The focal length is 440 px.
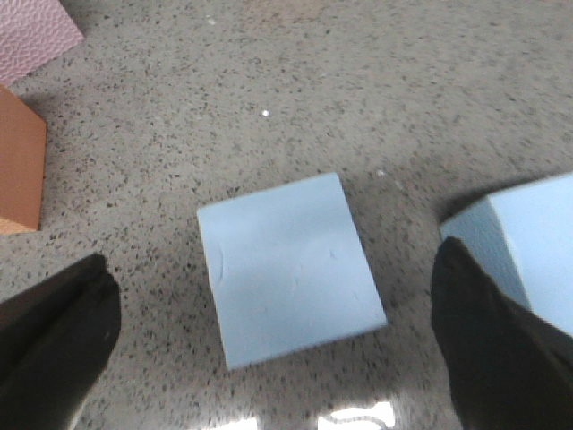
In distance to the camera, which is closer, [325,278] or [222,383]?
[325,278]

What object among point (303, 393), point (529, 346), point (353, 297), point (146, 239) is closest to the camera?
point (529, 346)

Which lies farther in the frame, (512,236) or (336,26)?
(336,26)

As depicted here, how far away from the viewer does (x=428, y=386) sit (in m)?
0.20

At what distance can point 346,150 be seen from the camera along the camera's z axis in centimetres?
23.9

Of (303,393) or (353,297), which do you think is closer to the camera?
(353,297)

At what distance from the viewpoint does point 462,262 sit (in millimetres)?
91

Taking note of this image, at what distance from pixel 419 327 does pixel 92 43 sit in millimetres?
238

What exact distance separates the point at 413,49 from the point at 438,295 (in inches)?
7.79

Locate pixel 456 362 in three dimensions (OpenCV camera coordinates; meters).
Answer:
(0.033, 0.033, 0.087)

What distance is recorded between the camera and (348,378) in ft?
0.68

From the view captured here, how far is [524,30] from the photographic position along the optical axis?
26.2 cm

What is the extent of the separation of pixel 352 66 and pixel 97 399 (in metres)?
0.22

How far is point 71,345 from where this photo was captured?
0.07m

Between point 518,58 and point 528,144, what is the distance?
0.05 m

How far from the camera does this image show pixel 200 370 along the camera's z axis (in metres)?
0.21

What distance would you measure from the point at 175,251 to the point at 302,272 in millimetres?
87

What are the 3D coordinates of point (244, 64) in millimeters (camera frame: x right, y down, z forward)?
(-25, -75, 255)

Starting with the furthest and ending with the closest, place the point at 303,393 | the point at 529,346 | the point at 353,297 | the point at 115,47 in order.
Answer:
the point at 115,47 → the point at 303,393 → the point at 353,297 → the point at 529,346

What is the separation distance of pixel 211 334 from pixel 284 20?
183 mm

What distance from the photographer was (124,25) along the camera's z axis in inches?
10.36

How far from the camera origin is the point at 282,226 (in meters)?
0.17

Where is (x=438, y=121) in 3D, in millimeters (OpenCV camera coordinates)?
(84, -41, 244)
